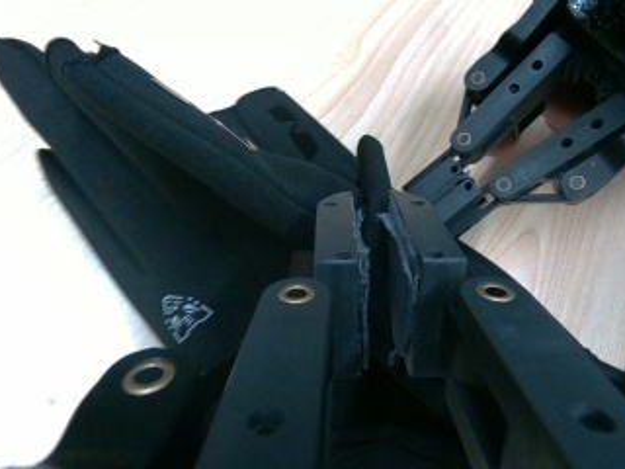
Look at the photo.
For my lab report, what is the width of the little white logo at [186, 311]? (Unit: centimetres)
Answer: 1.3 centimetres.
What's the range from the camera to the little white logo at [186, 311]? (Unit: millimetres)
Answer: 143 millimetres.
